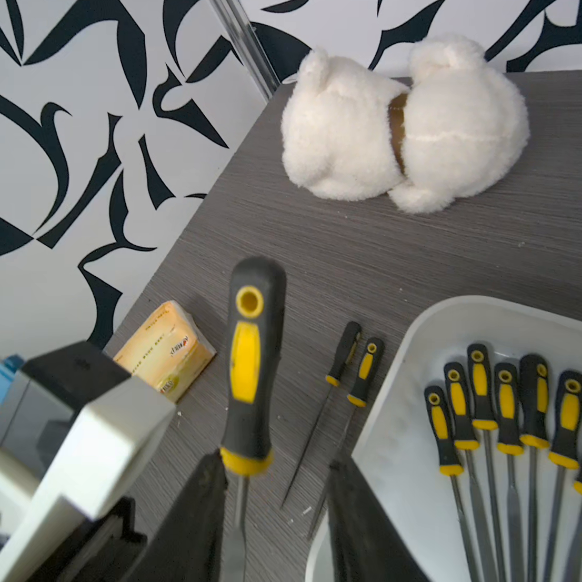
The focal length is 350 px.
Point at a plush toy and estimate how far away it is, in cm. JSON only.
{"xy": [428, 142], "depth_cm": 31.9}
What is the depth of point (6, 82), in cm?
44.6
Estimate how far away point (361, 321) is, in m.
0.372
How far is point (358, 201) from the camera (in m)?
0.450
